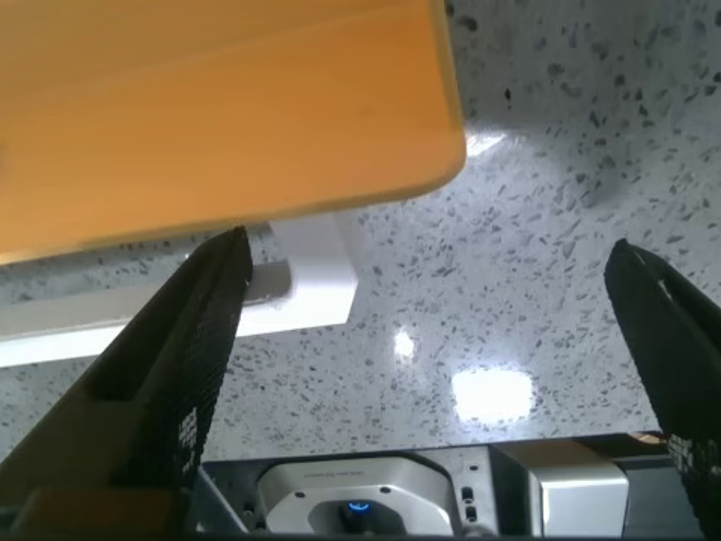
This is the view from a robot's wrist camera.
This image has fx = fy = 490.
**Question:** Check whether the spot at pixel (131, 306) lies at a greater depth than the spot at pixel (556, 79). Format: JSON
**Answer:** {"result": true}

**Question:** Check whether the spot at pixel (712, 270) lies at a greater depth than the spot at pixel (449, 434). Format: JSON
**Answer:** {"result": false}

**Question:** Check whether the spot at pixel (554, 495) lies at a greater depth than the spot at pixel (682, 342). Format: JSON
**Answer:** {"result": true}

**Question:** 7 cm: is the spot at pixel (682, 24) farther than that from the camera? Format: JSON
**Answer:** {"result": true}

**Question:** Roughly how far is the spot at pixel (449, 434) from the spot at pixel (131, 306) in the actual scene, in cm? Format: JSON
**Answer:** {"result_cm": 14.6}

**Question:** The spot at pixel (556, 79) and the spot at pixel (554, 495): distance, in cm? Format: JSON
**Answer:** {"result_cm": 26.6}

